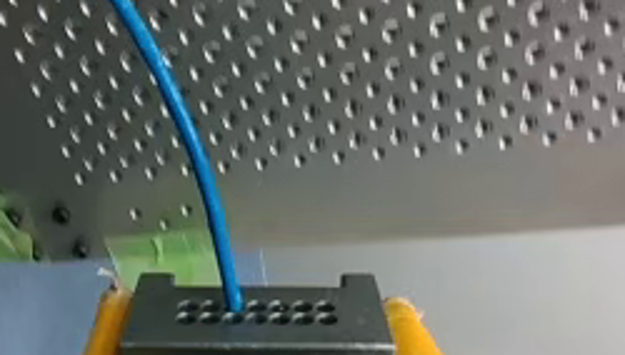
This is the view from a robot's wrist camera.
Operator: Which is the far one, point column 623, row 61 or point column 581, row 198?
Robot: point column 581, row 198
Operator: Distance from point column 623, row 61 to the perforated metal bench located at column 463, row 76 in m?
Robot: 0.066
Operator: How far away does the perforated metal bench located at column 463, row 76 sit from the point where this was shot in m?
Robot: 0.353
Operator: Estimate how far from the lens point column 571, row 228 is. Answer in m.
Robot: 0.414
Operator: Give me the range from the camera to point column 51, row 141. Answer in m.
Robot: 0.380
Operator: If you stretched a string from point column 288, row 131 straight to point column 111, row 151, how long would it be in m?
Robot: 0.093
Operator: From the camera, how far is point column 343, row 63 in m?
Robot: 0.344
